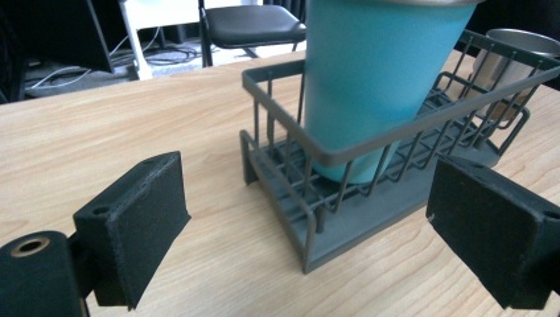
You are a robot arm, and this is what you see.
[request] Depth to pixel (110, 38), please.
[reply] Approximately 175.1 cm.
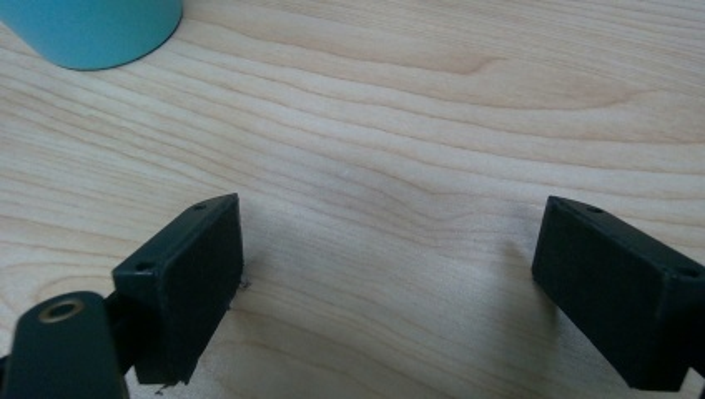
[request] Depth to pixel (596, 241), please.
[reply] Approximately 7.0 cm.
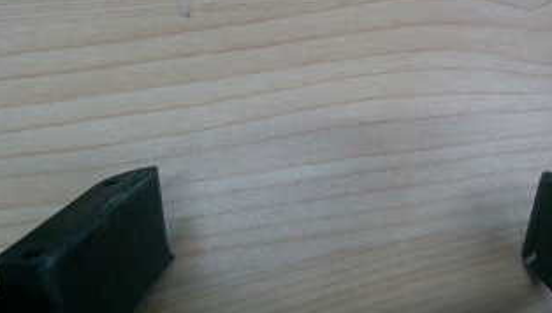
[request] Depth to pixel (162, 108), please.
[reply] Approximately 11.9 cm.
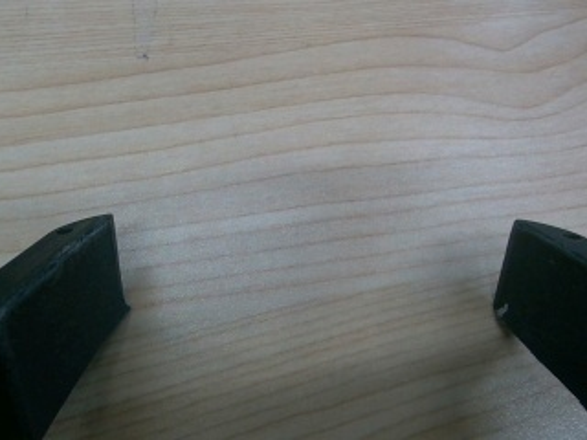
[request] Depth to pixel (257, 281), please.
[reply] Approximately 9.9 cm.
